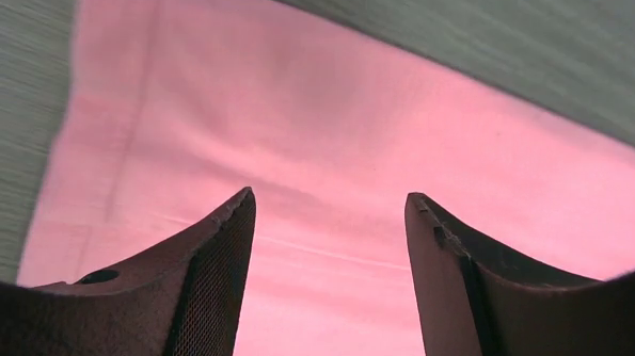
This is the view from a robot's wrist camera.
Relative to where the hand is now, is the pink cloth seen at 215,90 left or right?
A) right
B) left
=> B
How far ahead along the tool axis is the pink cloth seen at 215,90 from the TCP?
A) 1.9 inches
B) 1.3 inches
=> A
